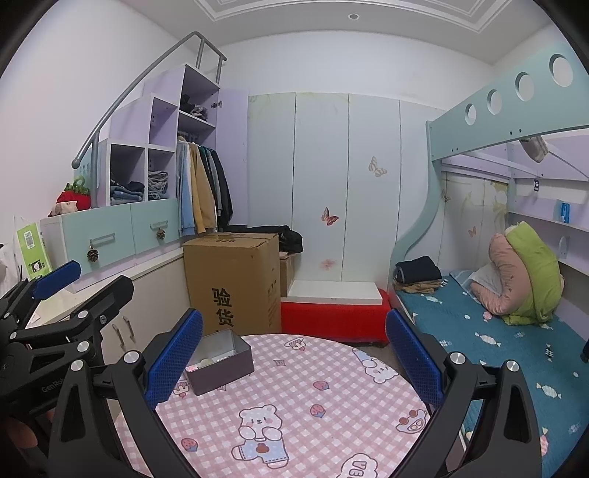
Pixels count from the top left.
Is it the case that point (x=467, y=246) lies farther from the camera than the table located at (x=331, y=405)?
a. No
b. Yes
b. Yes
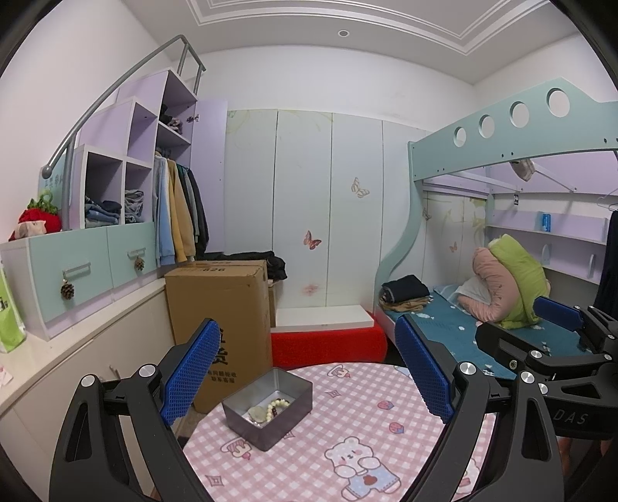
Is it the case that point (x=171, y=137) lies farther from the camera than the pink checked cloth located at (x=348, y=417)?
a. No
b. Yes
b. Yes
